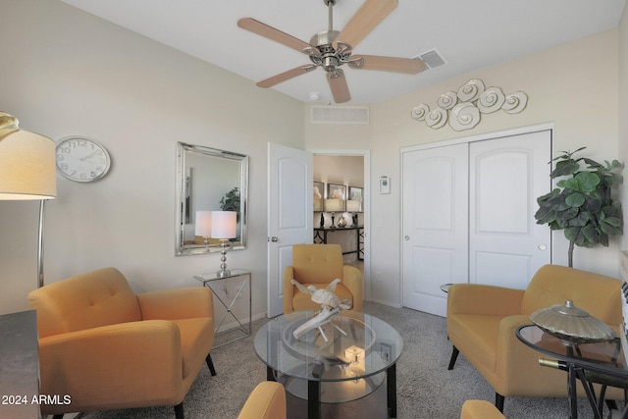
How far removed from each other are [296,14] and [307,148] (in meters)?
1.83

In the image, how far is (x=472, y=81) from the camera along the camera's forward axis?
122 inches

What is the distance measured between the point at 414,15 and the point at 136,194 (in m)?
2.66

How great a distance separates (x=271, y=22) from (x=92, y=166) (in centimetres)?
179

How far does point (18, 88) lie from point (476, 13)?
10.8 feet

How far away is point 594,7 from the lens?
2133 mm

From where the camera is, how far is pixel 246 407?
0.77m

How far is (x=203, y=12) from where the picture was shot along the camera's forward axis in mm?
2199

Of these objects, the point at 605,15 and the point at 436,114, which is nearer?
the point at 605,15

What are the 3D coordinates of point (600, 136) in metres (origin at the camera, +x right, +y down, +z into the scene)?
(2.42, -0.61, 2.43)

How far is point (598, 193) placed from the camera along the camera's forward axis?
220 cm

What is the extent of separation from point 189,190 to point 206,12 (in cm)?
149

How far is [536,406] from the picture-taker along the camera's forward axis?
179 centimetres

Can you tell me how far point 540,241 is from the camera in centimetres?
275

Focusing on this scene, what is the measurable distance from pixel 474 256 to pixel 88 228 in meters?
3.62

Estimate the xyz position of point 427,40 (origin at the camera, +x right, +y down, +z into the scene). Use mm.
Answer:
(1000, -1489, 2529)

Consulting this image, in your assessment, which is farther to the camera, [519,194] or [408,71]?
[519,194]

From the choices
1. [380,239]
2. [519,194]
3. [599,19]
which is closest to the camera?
[599,19]

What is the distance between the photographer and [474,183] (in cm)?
317

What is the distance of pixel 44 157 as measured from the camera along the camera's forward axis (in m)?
1.39

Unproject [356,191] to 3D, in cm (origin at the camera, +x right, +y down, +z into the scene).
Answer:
(105, -43, 703)

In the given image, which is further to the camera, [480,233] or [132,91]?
[480,233]

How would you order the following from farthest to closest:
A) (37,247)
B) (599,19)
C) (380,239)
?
(380,239), (599,19), (37,247)
